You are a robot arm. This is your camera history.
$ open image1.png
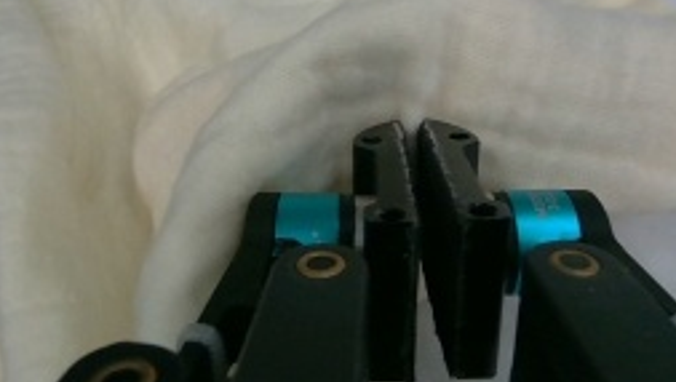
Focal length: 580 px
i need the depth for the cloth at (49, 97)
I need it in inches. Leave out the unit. 5.5
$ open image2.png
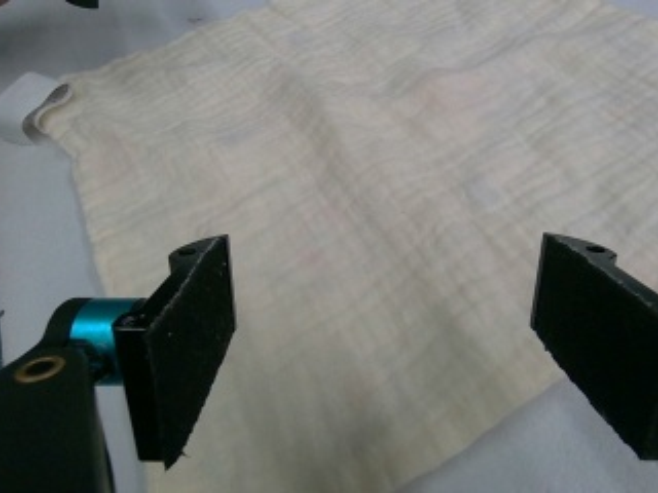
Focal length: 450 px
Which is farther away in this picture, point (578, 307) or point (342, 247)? point (342, 247)
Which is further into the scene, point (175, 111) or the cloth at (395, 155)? point (175, 111)
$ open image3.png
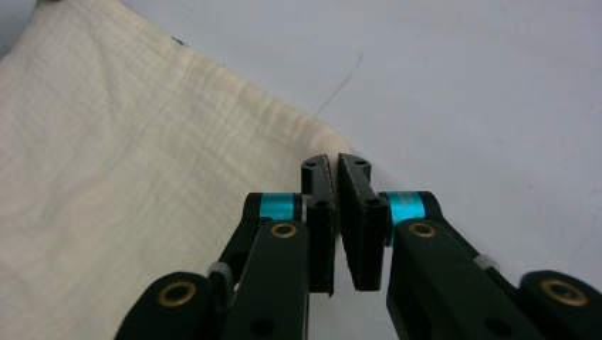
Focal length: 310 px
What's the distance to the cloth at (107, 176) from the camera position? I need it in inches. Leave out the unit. 7.2
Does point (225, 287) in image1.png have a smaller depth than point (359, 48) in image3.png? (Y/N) Y
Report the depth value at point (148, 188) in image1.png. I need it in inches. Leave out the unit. 5.0
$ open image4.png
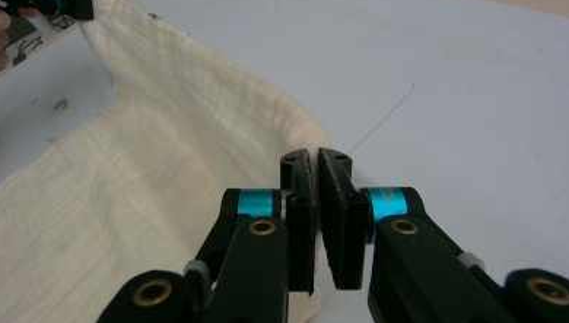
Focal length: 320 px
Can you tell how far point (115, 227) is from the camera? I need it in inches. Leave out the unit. 9.0
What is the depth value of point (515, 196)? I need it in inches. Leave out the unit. 6.6
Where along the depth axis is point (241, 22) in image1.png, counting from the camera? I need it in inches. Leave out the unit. 5.7
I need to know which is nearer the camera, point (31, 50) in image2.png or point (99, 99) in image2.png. point (99, 99) in image2.png
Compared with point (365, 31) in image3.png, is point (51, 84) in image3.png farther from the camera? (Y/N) Y
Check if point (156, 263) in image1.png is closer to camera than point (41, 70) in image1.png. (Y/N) Y
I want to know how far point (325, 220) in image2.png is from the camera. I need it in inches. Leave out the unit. 7.3
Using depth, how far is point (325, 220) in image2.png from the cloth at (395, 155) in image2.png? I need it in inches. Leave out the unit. 1.9
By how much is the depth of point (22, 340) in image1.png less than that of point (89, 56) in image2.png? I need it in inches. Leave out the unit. 7.9
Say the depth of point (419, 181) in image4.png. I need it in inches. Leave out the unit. 7.4
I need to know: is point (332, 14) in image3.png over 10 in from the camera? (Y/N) N
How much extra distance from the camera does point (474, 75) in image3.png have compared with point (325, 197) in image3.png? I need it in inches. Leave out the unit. 3.1
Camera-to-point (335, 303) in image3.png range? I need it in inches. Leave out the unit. 4.9
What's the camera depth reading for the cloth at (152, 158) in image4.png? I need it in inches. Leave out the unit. 10.3
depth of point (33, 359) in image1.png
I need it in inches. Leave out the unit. 4.0
